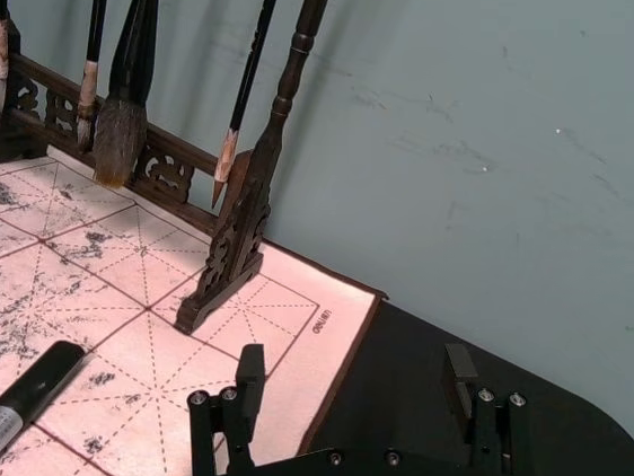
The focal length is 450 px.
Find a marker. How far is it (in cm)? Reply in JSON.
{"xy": [24, 400], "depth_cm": 21.8}
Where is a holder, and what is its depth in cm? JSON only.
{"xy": [167, 164], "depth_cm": 33.2}
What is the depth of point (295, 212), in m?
0.438
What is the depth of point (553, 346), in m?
0.409
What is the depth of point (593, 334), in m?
0.395
